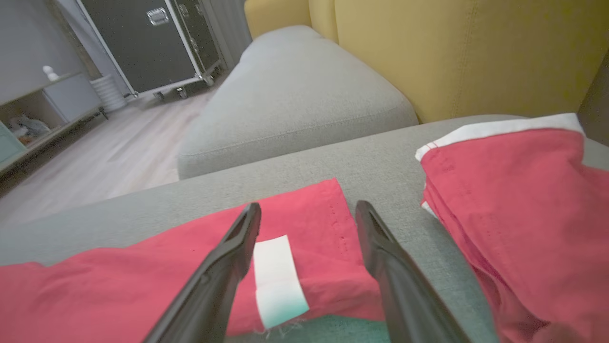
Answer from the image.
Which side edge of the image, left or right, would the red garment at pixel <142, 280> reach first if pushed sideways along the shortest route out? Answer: left
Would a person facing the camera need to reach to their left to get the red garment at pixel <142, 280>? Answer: no
